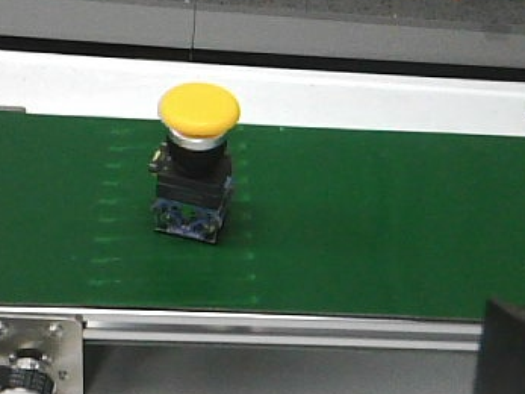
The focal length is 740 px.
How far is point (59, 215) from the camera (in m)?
0.385
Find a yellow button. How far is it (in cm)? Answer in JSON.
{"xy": [192, 109], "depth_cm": 34.0}
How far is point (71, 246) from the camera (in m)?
0.370
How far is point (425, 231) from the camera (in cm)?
39.7
